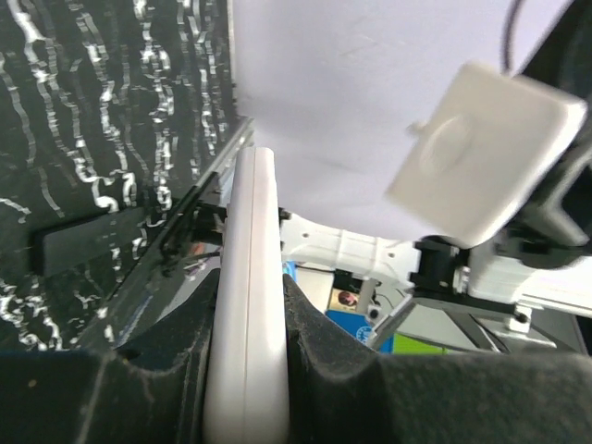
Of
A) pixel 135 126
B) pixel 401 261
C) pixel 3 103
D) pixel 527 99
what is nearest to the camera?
pixel 527 99

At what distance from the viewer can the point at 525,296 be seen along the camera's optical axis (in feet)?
2.979

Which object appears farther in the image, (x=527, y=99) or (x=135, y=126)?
(x=135, y=126)

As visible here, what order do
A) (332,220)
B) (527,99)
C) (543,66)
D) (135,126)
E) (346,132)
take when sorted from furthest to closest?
(332,220) > (346,132) > (135,126) > (543,66) > (527,99)

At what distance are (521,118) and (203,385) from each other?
10.9 cm

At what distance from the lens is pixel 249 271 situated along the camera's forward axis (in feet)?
0.334

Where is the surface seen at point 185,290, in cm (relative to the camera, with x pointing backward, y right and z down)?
(-65.0, -18.5, 11.5)

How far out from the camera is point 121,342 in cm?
47.9

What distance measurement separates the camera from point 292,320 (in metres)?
0.096

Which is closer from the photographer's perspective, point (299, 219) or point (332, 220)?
point (299, 219)

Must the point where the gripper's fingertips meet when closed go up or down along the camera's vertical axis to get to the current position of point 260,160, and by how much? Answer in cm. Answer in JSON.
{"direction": "up", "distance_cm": 4.4}

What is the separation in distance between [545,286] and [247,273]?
0.979 m

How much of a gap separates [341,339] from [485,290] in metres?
0.476

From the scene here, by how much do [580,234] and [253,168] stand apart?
13.9 cm

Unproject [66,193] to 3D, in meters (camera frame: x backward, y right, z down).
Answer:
(-0.334, -0.203, -0.025)

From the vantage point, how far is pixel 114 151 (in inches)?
15.44

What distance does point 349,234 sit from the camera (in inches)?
22.54

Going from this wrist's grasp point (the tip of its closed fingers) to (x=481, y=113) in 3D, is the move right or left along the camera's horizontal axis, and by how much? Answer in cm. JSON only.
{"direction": "right", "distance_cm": 7.0}

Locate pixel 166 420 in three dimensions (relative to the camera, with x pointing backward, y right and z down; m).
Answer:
(-0.058, -0.020, 0.030)

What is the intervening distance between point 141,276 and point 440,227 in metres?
0.443

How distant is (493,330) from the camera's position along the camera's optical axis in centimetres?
93.2

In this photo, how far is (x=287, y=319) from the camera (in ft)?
0.320

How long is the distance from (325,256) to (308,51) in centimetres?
37.0

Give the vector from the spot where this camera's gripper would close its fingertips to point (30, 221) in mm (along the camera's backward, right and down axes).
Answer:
(-151, -196, -20)

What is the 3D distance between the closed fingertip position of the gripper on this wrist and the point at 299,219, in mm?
434

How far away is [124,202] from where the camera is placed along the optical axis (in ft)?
1.401
